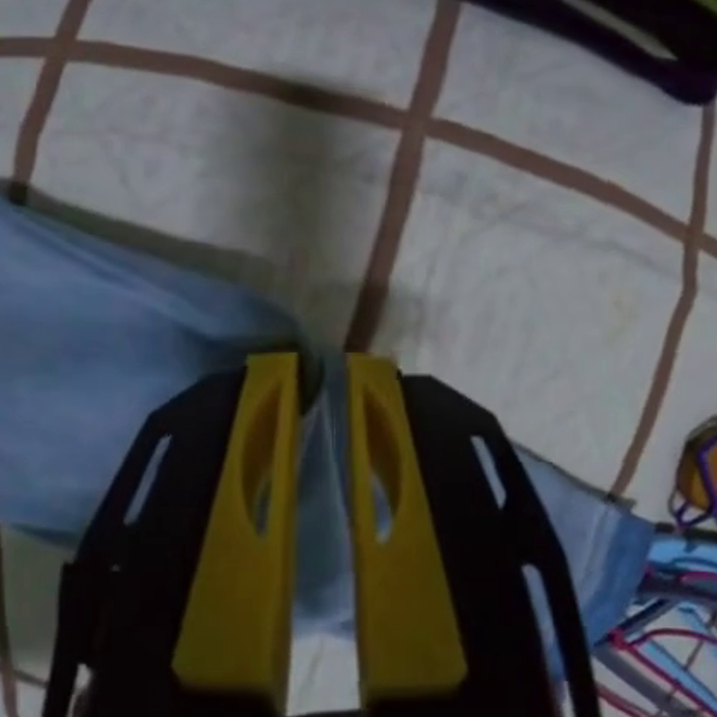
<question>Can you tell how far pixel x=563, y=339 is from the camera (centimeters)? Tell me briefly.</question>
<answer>Roughly 30.2 centimetres from the viewpoint.</answer>
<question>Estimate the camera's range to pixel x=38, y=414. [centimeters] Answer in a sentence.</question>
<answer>The camera is 27.5 centimetres from pixel x=38, y=414.</answer>
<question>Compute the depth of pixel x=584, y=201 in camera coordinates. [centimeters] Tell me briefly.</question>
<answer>Roughly 29.4 centimetres from the viewpoint.</answer>
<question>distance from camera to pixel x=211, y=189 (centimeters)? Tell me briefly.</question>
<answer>Depth: 26.0 centimetres.</answer>
